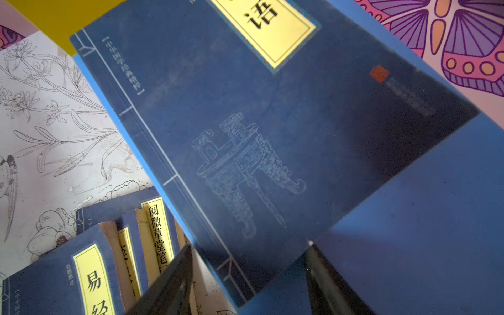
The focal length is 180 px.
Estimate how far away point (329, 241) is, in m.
0.102
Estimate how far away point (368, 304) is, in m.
0.095
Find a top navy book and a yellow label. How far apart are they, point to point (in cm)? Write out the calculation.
Top navy book: at (273, 114), depth ≈ 9.9 cm
Yellow label: at (268, 22), depth ≈ 11.1 cm
Gap in the image plane ≈ 5.6 cm
Depth gap = 11.1 - 9.9 = 1.2 cm
Straight-line distance = √(gap in the image plane² + depth gap²) = √(5.6² + 1.2²) = 5.7 cm
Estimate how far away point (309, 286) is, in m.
0.087
